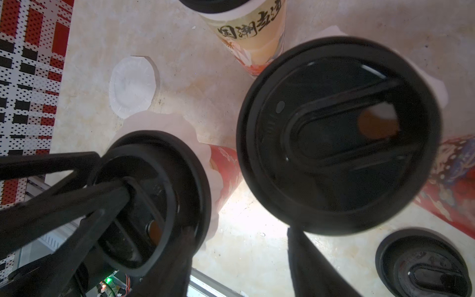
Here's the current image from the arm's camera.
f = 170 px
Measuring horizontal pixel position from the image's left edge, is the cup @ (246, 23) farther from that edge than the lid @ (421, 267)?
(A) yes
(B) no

B

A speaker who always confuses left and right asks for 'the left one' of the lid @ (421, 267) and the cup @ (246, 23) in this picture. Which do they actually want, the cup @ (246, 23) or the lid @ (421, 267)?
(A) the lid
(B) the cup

A

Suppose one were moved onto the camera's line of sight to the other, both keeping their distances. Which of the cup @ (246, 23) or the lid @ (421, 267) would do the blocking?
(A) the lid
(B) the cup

B

